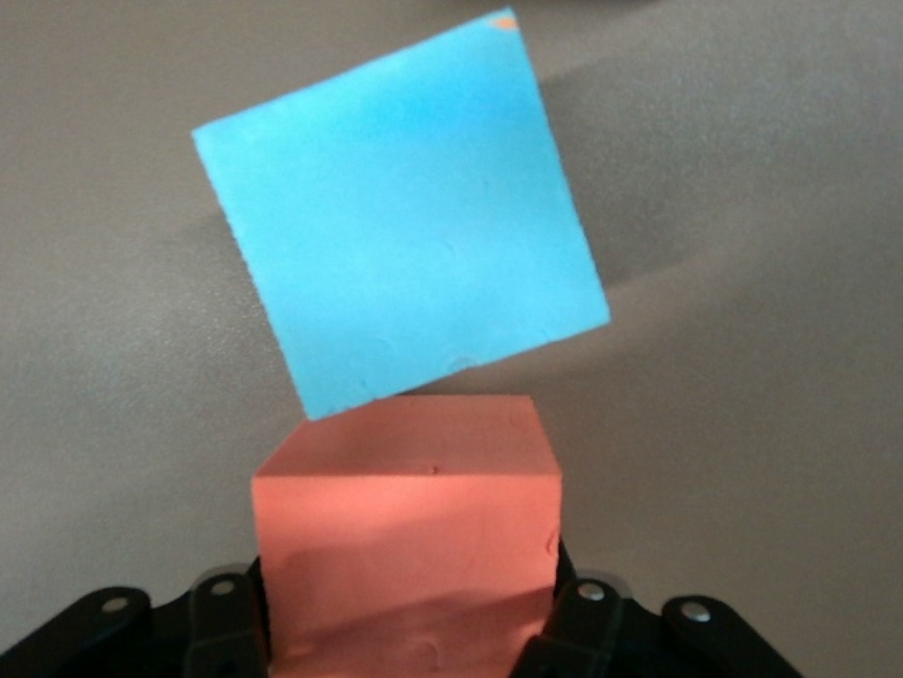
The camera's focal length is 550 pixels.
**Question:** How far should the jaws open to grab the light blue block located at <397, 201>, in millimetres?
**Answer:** approx. 59 millimetres

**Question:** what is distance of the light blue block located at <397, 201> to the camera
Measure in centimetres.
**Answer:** approx. 9.8 centimetres

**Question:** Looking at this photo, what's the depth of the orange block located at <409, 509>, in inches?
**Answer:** approx. 4.2 inches

